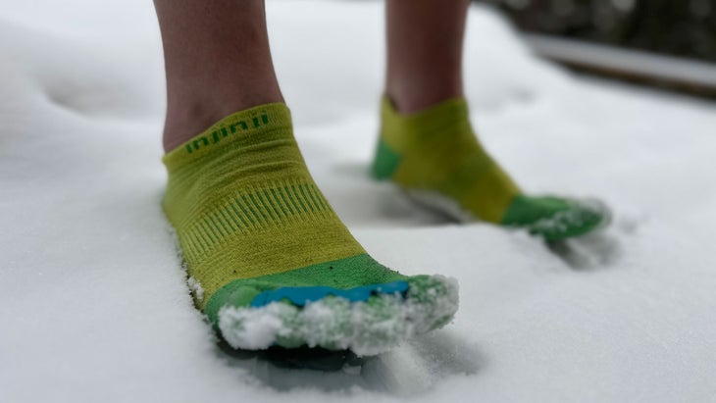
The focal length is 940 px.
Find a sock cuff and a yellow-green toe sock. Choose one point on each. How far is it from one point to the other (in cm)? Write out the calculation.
Sock cuff: pixel (234, 133), depth: about 46.3 cm
Yellow-green toe sock: pixel (265, 230), depth: about 43.8 cm
Gap in the image plane: about 5.0 cm
Depth gap = 46.3 - 43.8 = 2.5 cm
Total distance = sqrt(gap in the image plane^2 + depth gap^2) = sqrt(5.0^2 + 2.5^2) = 5.6 cm
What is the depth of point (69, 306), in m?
0.417
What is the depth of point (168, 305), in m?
0.425
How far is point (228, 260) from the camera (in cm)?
43.1
